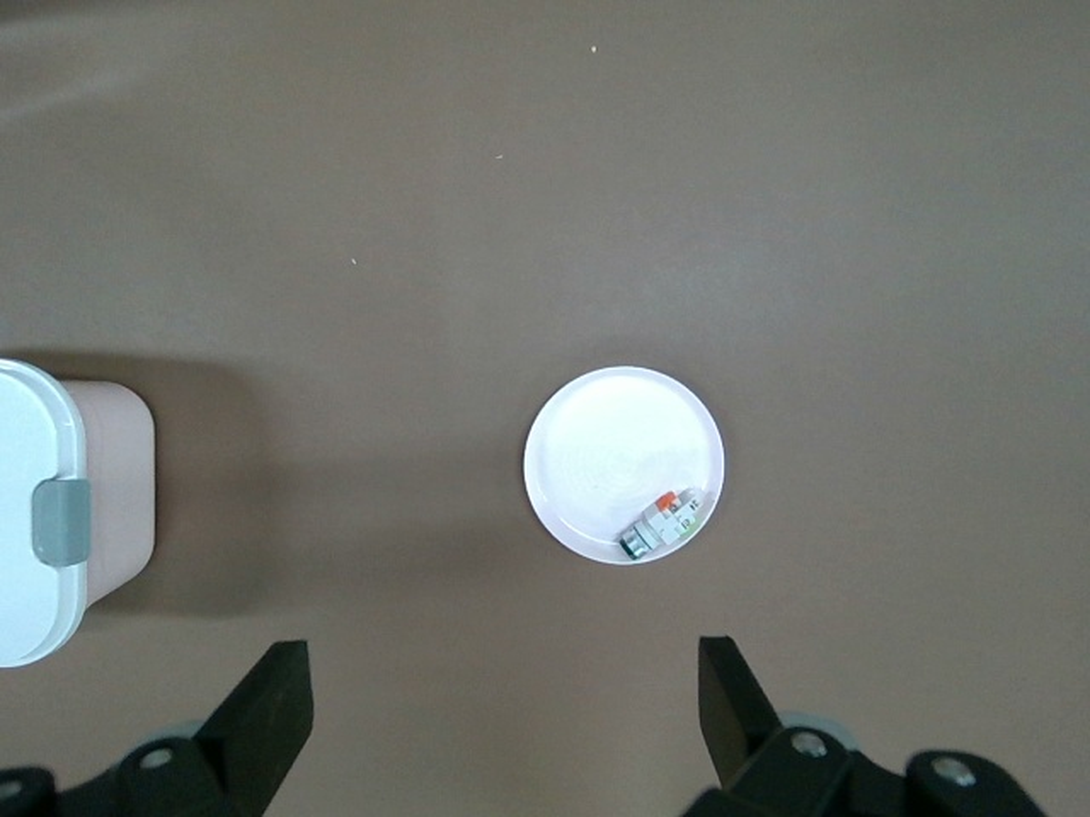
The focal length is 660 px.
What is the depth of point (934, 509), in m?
0.616
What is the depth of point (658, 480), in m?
0.618
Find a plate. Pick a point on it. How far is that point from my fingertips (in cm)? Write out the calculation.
Where the fingertips would meet: pixel (505, 651), depth ≈ 16.4 cm
Plate: pixel (622, 438), depth ≈ 61.6 cm
Forward = object depth − fingertip depth = 61.6 − 16.4 = 45.2 cm
Right of the fingertips ≈ 7.9 cm
Down from the fingertips ≈ -3.5 cm
Distance = √(forward² + right² + down²) = √(45.2² + 7.9² + (-3.5)²) = 46.0 cm
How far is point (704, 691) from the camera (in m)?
0.145
